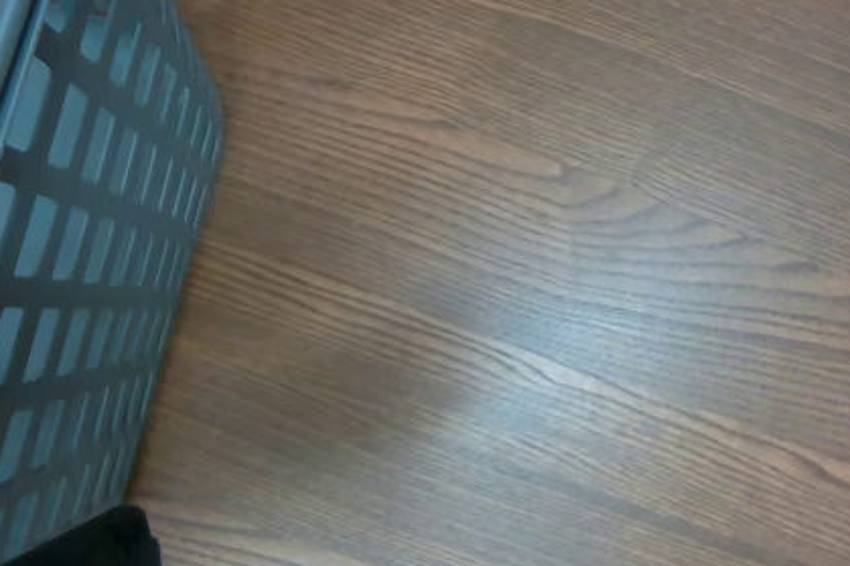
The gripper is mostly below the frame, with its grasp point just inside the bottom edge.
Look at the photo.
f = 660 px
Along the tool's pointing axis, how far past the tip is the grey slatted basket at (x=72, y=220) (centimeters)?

approx. 14.6 cm

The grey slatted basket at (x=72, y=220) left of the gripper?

yes

